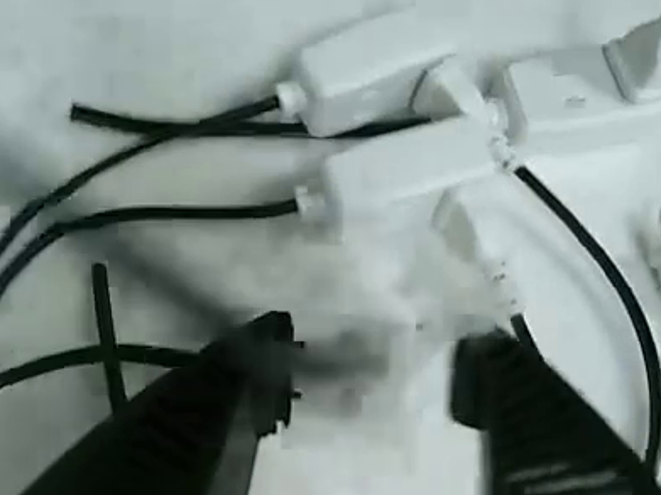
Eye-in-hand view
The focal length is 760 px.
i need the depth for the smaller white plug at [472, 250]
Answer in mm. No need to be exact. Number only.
213
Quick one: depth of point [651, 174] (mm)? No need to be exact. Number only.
244
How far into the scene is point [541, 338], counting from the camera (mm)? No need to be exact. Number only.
220
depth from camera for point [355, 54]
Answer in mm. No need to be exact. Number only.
217
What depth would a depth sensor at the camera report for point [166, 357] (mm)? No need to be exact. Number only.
207
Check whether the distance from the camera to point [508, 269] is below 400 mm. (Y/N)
Y
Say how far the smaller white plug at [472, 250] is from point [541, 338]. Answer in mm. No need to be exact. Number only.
34
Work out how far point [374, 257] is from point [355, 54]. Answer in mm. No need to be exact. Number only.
59
